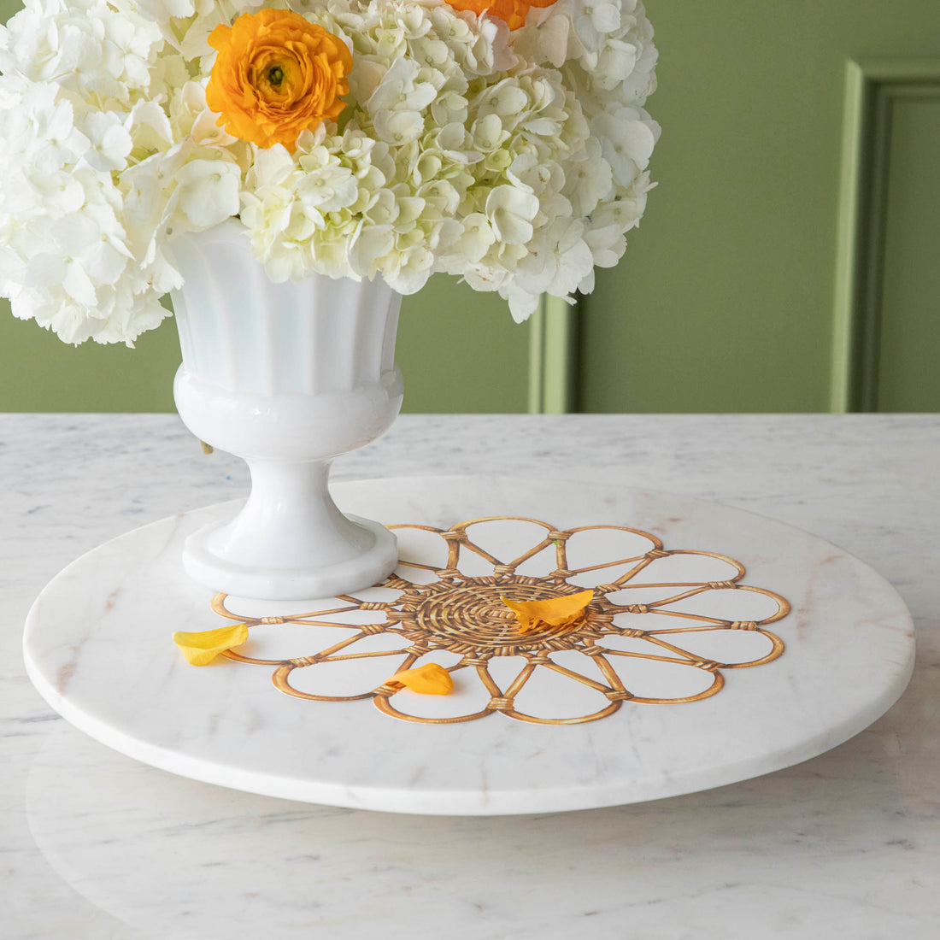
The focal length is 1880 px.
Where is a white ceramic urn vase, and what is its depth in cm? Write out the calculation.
Position in the image: (284, 414)
Opposite edges: (237, 222), (308, 597)
Span in pixels = sqrt((308 - 237)^2 + (597 - 222)^2) = 382 px
Actual span: about 17.5 cm
Distance = focal length * actual span / span in pixels = 1880 * 17.5 / 382 = 86.1 cm
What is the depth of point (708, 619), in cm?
84.4
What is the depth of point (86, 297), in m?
0.775
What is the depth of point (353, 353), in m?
0.859
